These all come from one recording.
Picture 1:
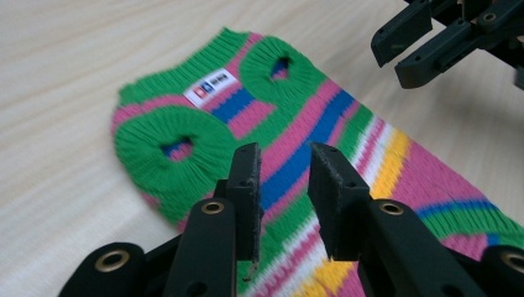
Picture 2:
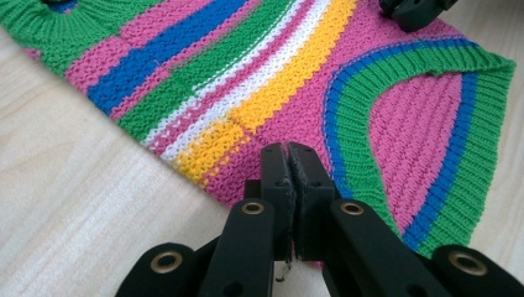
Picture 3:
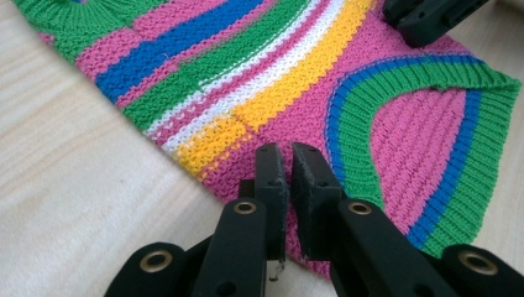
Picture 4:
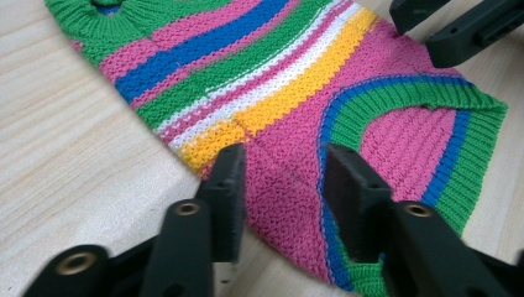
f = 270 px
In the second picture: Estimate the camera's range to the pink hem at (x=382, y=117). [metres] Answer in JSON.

{"value_m": 0.121}

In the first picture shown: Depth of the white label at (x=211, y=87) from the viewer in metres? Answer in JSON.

{"value_m": 0.186}

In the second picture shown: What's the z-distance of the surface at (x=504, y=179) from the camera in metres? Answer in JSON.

{"value_m": 0.131}

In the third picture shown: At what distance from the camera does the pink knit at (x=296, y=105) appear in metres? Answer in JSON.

{"value_m": 0.115}

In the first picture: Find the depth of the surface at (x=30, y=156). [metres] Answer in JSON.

{"value_m": 0.142}

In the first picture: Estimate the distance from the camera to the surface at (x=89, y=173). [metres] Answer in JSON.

{"value_m": 0.145}

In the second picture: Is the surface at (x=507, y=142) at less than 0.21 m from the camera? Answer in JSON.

{"value": true}

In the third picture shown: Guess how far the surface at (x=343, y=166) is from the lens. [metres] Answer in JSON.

{"value_m": 0.102}

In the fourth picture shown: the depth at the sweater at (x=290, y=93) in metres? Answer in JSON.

{"value_m": 0.147}

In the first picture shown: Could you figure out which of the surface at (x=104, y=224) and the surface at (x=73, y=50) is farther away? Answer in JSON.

{"value": "surface at (x=73, y=50)"}

